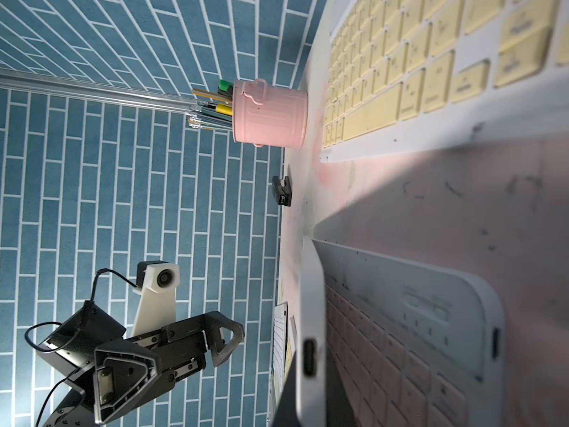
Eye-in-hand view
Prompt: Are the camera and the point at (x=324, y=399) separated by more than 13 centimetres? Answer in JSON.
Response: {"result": false}

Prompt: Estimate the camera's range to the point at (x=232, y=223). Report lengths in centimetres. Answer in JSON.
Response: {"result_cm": 74.7}

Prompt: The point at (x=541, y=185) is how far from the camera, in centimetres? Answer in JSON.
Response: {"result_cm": 5.8}

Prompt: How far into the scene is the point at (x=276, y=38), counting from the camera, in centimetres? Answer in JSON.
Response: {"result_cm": 43.6}

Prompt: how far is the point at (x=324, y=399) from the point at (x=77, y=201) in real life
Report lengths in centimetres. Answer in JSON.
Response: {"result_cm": 85.5}

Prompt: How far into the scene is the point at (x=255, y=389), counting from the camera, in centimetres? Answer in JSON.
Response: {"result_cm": 74.8}

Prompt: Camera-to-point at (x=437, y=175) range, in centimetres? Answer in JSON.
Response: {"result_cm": 9.6}

